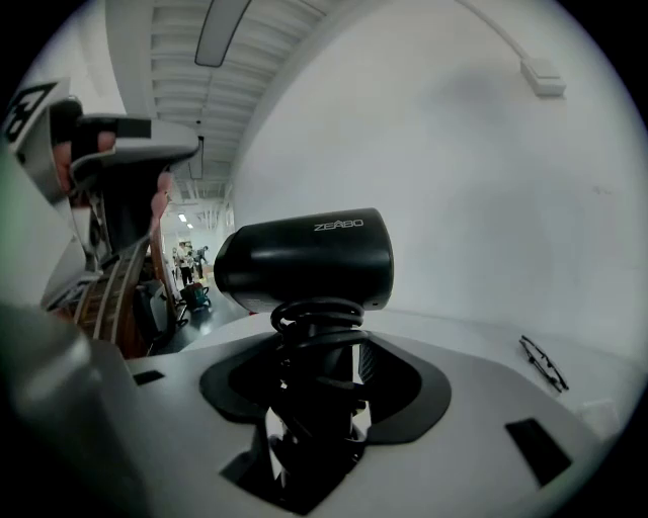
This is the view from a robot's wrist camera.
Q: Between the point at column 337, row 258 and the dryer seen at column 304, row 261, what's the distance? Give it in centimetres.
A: 2.1 centimetres
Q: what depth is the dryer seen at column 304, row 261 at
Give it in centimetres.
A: 9.3 centimetres
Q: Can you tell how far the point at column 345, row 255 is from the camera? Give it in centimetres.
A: 9.1 centimetres
